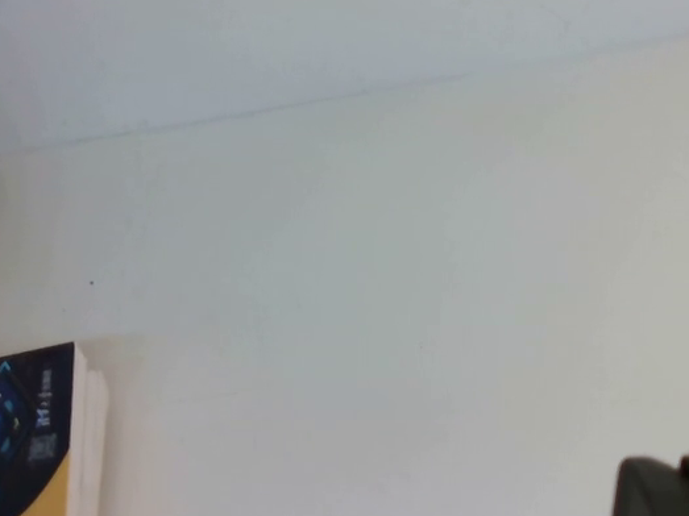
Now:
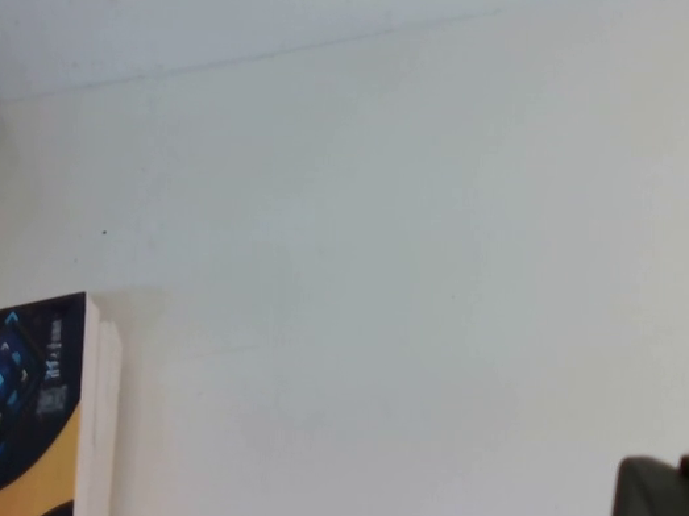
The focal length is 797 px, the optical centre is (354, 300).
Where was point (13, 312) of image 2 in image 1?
[6, 362]
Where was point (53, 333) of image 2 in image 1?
[44, 382]
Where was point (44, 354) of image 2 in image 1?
[35, 403]
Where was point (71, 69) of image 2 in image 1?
[61, 125]
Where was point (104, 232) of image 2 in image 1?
[92, 283]
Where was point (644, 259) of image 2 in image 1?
[598, 312]
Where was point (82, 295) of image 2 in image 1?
[71, 345]
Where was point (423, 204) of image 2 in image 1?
[394, 258]
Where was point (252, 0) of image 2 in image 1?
[234, 64]
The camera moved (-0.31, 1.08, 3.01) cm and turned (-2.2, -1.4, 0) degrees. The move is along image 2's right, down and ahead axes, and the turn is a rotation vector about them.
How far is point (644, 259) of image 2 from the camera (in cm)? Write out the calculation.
In image 1: (598, 312)
Lens distortion: small
With the camera's turn undone = (598, 312) rotated by (2.2, 1.4, 0) degrees = (620, 281)
Disparity in x = 620 - 644 = -24 px
Pixels from centre = 620 - 354 = 266 px
Depth = (focal length * move right - pixels from centre * move ahead) / disparity = (797 * (-0.31) - 266 * 3.01) / (-24) = (-247.07 - 800.66) / (-24) = -1047.73 / (-24) = 43.7 cm
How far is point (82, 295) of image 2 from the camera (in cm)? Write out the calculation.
In image 1: (71, 345)
Lens distortion: small
With the camera's turn undone = (71, 345) rotated by (2.2, 1.4, 0) degrees = (93, 314)
Disparity in y = 314 - 295 = 19 px
Pixels from centre = 314 - 300 = 14 px
Depth = (focal length * move down - pixels from centre * move ahead) / disparity = (797 * 1.08 - 14 * 3.01) / 19 = (860.76 - 42.14) / 19 = 818.62 / 19 = 43.1 cm
